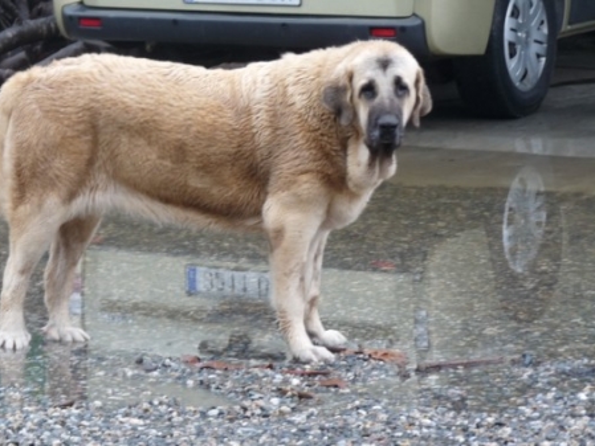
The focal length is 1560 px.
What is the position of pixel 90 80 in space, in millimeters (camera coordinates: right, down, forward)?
(-778, -539, 5842)

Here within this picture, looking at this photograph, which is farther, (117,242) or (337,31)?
(337,31)

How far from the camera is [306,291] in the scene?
19.4 ft

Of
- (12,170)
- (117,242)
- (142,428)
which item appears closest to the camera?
(142,428)

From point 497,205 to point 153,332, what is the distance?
240 centimetres

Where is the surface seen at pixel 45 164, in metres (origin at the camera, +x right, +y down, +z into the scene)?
(-0.93, -0.22, 5.75)

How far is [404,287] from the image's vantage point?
6505 mm

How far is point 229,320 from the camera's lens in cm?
616

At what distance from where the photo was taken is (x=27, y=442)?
4.79m

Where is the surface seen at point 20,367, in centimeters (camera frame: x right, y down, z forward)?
(-101, 53, 564)

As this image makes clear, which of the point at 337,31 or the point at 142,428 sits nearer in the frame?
the point at 142,428

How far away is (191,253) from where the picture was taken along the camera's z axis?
706cm

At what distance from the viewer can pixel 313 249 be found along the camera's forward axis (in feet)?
19.6

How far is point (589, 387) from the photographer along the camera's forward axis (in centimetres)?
524

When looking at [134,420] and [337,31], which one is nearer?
[134,420]

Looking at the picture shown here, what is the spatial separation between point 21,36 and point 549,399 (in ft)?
22.3

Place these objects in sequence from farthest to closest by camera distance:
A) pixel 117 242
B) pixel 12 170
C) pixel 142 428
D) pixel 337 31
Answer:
pixel 337 31 → pixel 117 242 → pixel 12 170 → pixel 142 428

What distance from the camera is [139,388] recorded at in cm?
535

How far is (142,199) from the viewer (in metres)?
5.93

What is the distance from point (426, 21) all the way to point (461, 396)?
3.99 meters

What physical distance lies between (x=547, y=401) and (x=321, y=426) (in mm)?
774

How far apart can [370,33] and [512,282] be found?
2692 mm

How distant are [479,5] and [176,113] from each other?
12.1 ft
